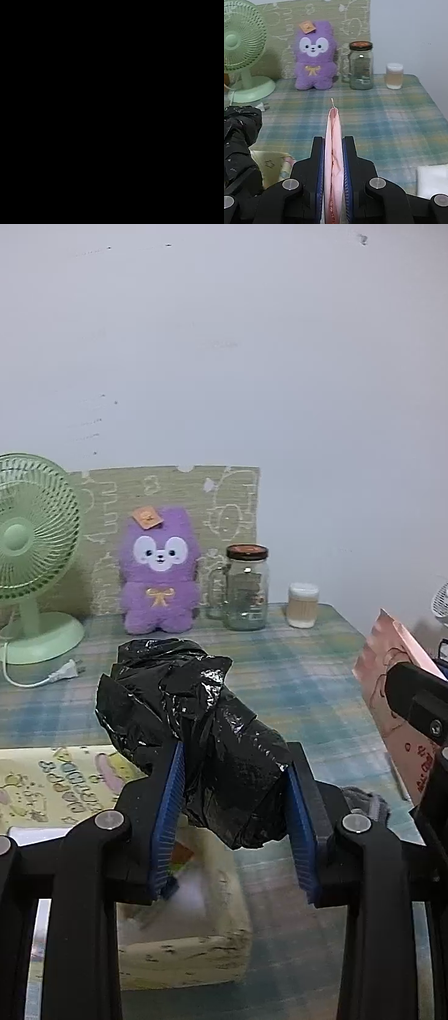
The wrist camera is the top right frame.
width of the purple plush toy located at (x=315, y=60)? Round it. Tell me briefly. -> About 5 inches.
How long is the purple plush toy located at (x=315, y=60), measured along its longest visible side? Round it. Tell me briefly. -> 9 inches or so.
Which is nearer to us in this shot, the small cotton-swab tub located at (x=394, y=76) or the black bag located at (x=235, y=145)? Answer in a sentence. -> The black bag is in front.
